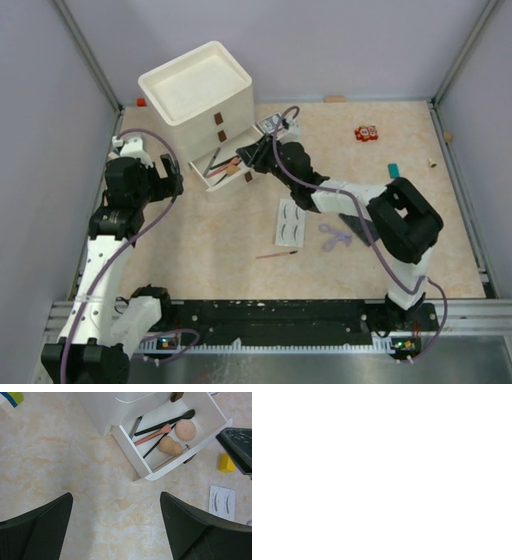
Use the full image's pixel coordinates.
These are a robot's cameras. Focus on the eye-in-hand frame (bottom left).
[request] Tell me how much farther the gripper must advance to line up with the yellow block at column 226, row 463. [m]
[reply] 0.203 m
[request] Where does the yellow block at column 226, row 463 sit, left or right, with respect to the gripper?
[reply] right
